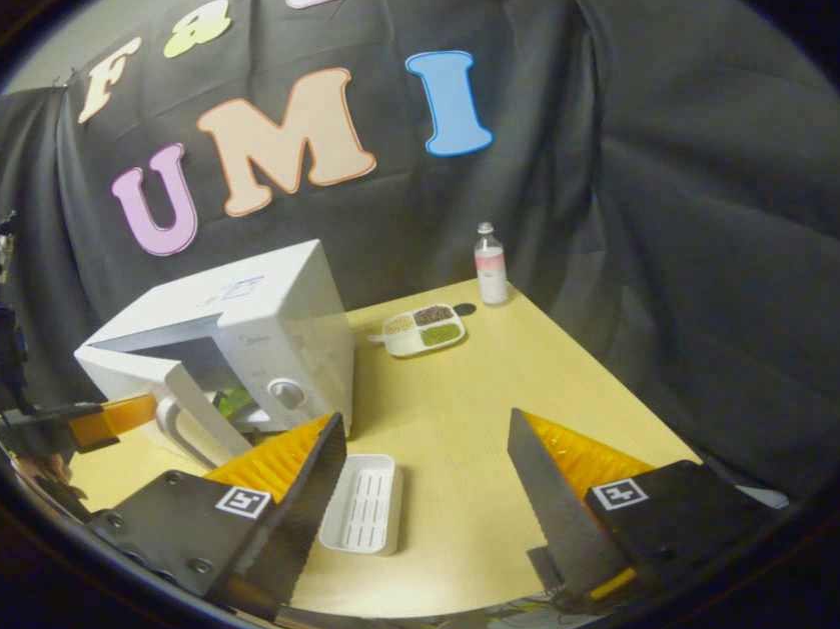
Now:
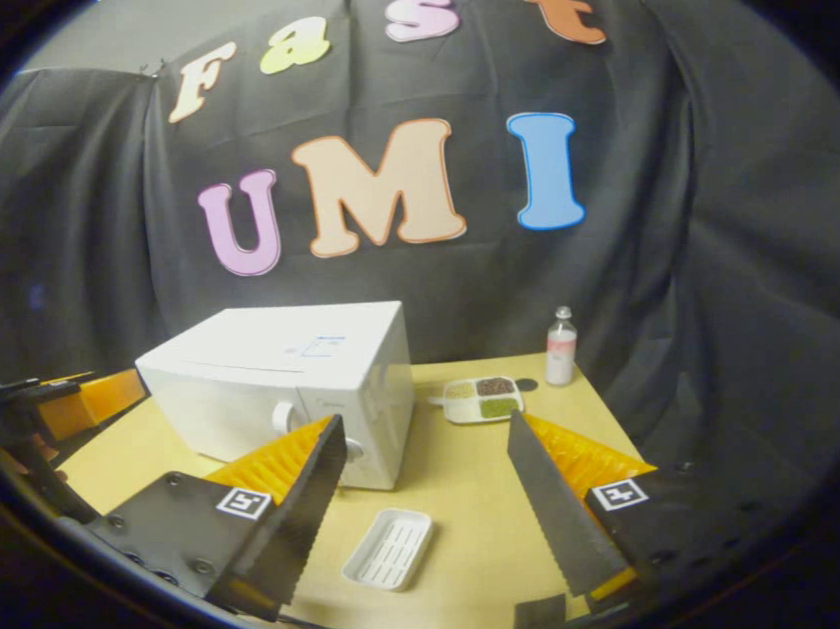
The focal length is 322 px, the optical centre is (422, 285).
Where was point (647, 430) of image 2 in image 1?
[604, 347]
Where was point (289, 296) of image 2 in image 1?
[211, 262]
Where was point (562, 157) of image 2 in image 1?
[463, 88]
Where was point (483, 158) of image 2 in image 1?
[385, 97]
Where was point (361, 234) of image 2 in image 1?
[273, 185]
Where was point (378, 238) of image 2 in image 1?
[290, 186]
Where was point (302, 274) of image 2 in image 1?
[223, 241]
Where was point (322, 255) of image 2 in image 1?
[237, 214]
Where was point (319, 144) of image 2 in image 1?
[223, 109]
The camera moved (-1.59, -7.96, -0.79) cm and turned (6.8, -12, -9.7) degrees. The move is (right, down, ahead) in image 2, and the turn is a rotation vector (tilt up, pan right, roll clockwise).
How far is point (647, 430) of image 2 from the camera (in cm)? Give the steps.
Match in image 1: (604, 347)
Lens distortion: too large to triangulate
Depth by eye ≈ 74.8 cm
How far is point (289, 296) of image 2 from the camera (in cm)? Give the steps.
Match in image 1: (211, 262)
Lens distortion: too large to triangulate
Depth by eye ≈ 80.3 cm
